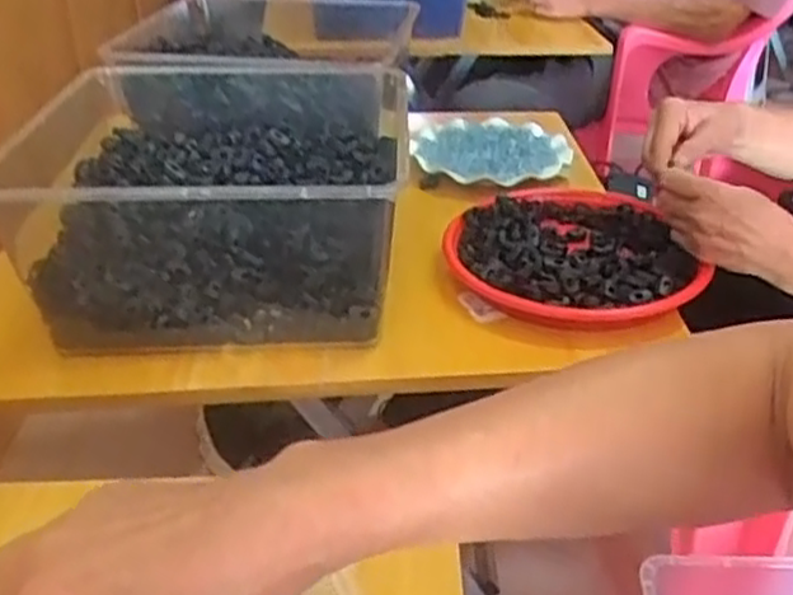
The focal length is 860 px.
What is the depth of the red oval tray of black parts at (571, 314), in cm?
80.6
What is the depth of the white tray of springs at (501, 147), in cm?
103.1
